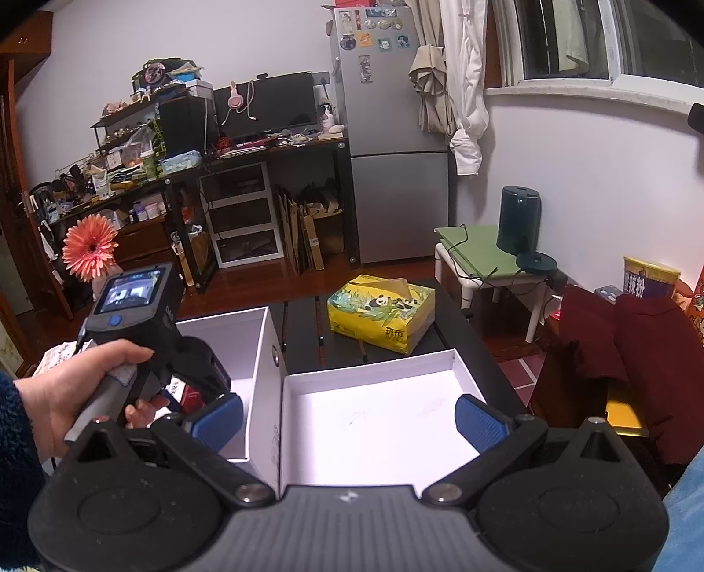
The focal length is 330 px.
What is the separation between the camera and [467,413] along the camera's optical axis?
12.1 centimetres

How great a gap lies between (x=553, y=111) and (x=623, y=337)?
85.3 centimetres

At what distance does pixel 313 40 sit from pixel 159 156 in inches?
45.66

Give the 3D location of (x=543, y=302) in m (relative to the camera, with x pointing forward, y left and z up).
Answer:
(1.030, -0.694, 0.064)

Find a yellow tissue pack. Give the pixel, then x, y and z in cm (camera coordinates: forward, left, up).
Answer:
(383,315), at (44.6, -4.5, 0.6)

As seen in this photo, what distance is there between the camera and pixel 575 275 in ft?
2.822

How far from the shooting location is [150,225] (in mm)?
1632

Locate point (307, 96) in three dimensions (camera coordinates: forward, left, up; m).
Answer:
(1.622, 0.254, 1.337)

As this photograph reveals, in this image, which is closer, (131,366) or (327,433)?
(131,366)

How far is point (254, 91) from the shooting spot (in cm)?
152.6

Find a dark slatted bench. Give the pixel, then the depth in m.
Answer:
(304, 325), 0.547 m

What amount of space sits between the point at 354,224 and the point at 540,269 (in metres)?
1.027

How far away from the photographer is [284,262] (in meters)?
2.002

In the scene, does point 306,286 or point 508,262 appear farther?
point 306,286

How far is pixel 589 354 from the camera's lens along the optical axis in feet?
1.114

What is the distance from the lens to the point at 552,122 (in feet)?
2.466

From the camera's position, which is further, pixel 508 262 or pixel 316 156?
pixel 316 156

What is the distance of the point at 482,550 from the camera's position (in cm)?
3.9

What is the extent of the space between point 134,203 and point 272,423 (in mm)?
2011
